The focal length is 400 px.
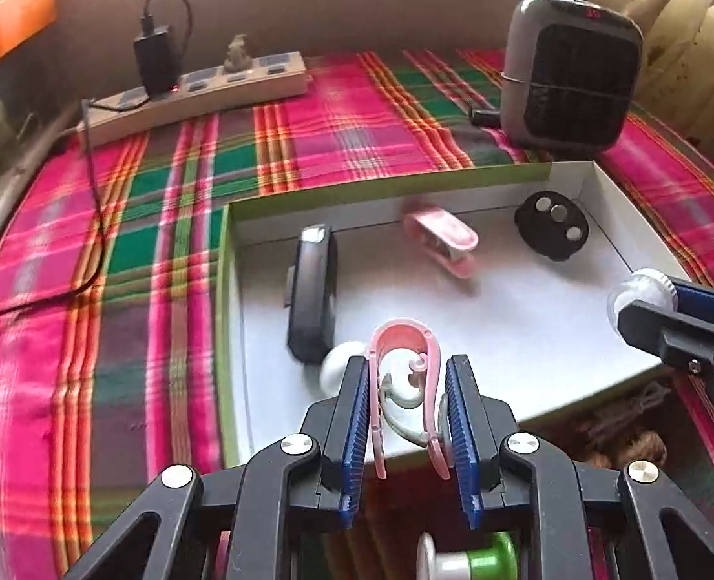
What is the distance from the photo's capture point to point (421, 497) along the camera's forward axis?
14.8 cm

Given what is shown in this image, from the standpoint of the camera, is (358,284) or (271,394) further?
(358,284)

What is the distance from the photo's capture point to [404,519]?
142 millimetres

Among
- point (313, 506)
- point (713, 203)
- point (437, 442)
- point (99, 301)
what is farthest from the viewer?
point (713, 203)

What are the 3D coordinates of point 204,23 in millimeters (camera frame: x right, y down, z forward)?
(-217, -347, 417)

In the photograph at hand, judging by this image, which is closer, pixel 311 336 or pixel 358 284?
pixel 311 336

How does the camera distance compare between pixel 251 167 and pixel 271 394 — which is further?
pixel 251 167

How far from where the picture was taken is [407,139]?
30.7 cm

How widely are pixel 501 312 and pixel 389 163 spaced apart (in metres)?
0.146

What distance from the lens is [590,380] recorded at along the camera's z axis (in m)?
0.171

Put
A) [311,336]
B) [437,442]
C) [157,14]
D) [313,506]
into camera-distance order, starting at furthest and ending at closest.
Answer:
[157,14]
[311,336]
[437,442]
[313,506]

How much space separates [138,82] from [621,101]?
1.944 ft

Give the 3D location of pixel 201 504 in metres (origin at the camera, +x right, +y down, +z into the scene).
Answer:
(-0.033, 0.044, 0.069)

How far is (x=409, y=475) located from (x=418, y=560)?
38mm

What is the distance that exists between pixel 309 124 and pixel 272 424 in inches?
10.12

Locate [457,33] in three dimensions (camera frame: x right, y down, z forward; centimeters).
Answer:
(13.5, -37.1, 47.5)

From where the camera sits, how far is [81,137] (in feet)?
1.068

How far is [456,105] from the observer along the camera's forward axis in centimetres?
35.0

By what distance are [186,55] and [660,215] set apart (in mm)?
585

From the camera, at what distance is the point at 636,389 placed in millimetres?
156

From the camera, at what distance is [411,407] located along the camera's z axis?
116mm

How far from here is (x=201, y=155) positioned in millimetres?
305

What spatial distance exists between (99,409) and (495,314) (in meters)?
0.216
